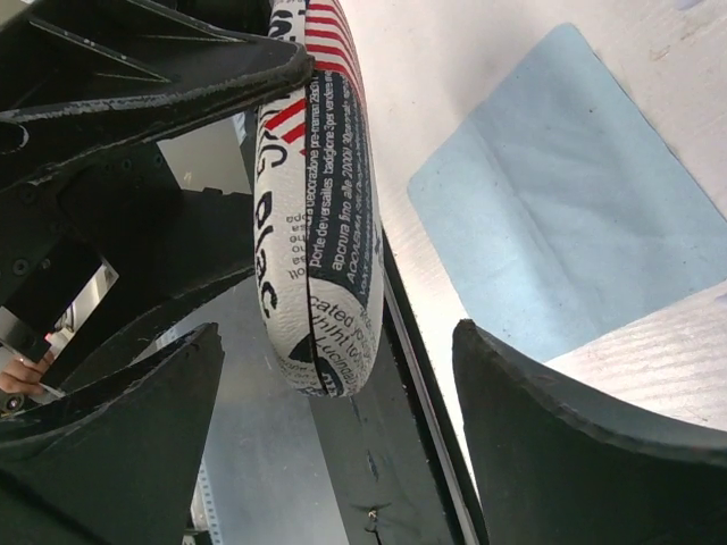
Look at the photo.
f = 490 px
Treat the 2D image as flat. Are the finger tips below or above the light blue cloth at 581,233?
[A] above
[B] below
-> [B] below
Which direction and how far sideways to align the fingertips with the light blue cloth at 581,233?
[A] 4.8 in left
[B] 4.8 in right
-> [B] 4.8 in right
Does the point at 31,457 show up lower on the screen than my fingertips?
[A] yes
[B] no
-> [A] yes
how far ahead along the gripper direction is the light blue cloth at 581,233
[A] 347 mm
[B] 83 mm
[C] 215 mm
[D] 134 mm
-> [B] 83 mm
